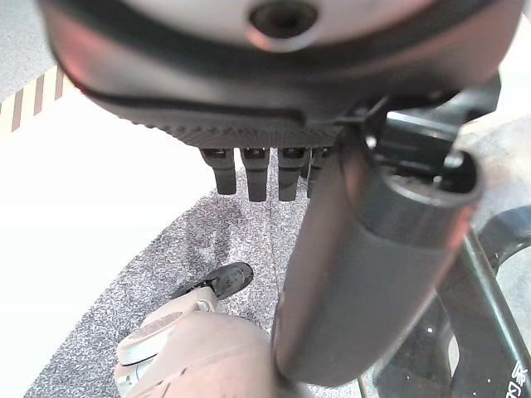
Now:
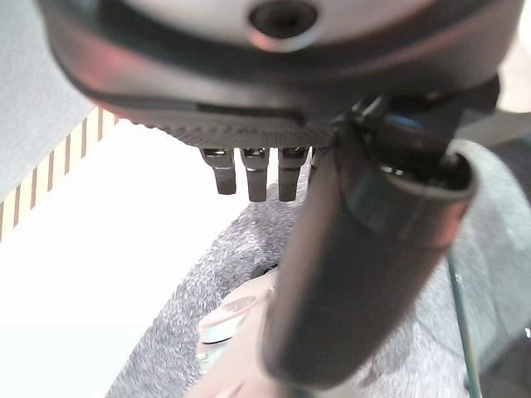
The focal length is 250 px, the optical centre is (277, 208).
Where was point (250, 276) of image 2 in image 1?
[170, 297]
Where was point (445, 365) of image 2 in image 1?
hidden
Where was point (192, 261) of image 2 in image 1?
[102, 286]
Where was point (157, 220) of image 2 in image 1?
[60, 241]
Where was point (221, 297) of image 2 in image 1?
[136, 323]
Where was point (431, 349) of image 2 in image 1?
hidden
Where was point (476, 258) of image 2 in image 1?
hidden
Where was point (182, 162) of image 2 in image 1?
[96, 178]
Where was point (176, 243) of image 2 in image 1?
[83, 266]
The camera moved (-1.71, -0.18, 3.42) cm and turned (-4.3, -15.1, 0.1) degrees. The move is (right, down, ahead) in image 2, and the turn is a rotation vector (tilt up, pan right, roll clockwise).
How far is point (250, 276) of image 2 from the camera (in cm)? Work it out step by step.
Match in image 1: (170, 297)
Lens distortion: small
With the camera's turn undone = (170, 297) rotated by (4.3, 15.1, -0.1) degrees = (243, 271)
Parallax in x = 243 - 250 = -7 px, too small to triangulate
Depth ≈ 55.0 cm
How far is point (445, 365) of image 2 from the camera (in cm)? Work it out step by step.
Match in image 1: hidden, so can't triangulate
Depth ≈ 53.0 cm
